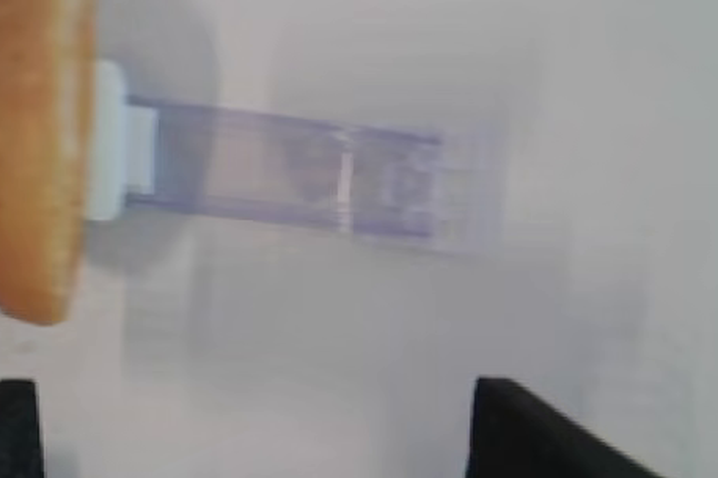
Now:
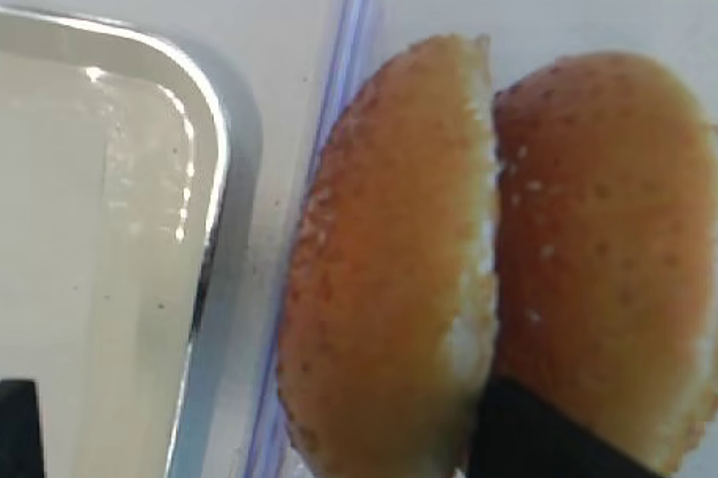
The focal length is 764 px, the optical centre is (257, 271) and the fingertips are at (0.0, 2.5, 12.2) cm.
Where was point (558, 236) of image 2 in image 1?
out of view
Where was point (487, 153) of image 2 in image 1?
out of view
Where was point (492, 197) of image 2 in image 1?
out of view
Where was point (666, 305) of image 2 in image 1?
[12, 94]
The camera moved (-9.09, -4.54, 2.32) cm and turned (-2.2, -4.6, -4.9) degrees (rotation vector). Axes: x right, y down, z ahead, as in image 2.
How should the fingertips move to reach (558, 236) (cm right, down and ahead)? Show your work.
In image 1: out of view, so can't triangulate
Depth by eye ≈ 12.7 cm
Right of the camera = (x - centre x) × depth / focal length = (558 - 257) × 12.7 / 764 = 5.0 cm
Down from the camera = (y - centre y) × depth / focal length = (236 - 271) × 12.7 / 764 = -0.6 cm
Offset = (right, down, depth) - fingertips = (5.0, -0.6, 12.7) - (0.0, 2.5, 12.2) = (5.0, -3.1, 0.5) cm
Between the fingers? no
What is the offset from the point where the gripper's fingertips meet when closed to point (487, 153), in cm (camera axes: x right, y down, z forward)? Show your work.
In image 1: out of view, so can't triangulate
Depth by eye ≈ 11.6 cm
Right of the camera = (x - centre x) × depth / focal length = (487 - 257) × 11.6 / 764 = 3.5 cm
Down from the camera = (y - centre y) × depth / focal length = (153 - 271) × 11.6 / 764 = -1.8 cm
Offset = (right, down, depth) - fingertips = (3.5, -1.8, 11.6) - (0.0, 2.5, 12.2) = (3.5, -4.3, -0.6) cm
Between the fingers? no
